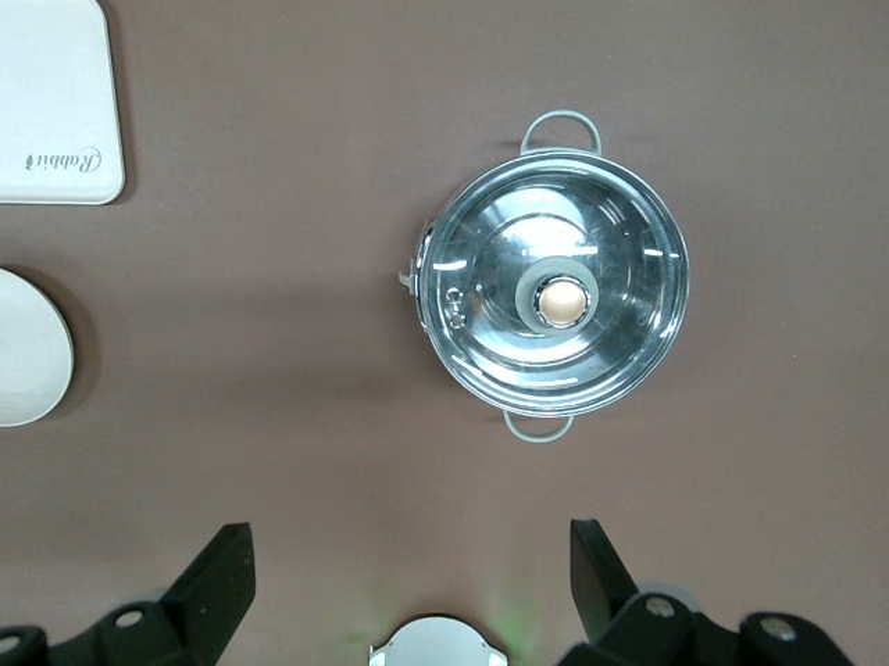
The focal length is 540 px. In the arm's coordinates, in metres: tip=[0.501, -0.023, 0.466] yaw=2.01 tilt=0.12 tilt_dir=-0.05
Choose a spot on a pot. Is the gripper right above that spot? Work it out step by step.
Pot: at (547, 276)
Spot straight below the gripper: (453, 315)
Gap right in the picture ≈ 0.079 m
Gap up in the picture ≈ 0.044 m
Picture right, in the arm's axes = (cos(yaw), sin(yaw)) = (cos(2.01), sin(2.01)) = (-0.425, 0.905)
Picture up, in the arm's axes = (-sin(yaw), cos(yaw)) = (-0.905, -0.425)
Move = gap right × picture right + gap up × picture up = 0.079 × (-0.425, 0.905) + 0.044 × (-0.905, -0.425) = (-0.073, 0.053) m
Goal = tip + move = (0.501, -0.023) + (-0.073, 0.053) = (0.428, 0.030) m
Length of the move = √((-0.073)² + 0.053²) = 0.090 m
Lined up (within 0.02 m)? 0.090 ≥ 0.02, so no
